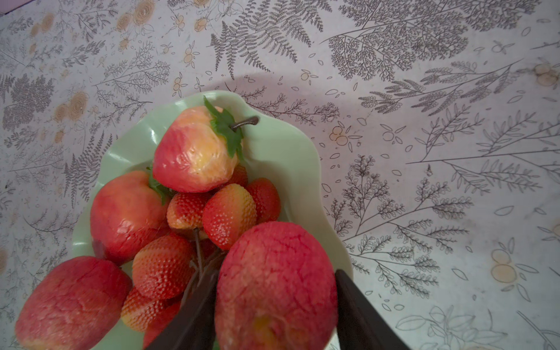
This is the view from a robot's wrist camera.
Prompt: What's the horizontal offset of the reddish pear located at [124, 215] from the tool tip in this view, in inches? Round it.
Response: 4 to the left

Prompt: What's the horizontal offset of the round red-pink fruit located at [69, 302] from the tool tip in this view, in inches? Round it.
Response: 5 to the left

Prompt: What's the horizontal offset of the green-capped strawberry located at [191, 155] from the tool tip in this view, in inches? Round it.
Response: 2 to the left

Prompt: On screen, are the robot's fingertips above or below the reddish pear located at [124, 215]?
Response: Below

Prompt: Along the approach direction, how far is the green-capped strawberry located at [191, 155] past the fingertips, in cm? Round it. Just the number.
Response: 5

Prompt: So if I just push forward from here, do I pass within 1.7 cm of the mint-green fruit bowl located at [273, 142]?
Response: No

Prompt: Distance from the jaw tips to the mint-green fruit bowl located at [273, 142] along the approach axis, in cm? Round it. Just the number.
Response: 7

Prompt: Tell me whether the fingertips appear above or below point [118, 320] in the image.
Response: Above

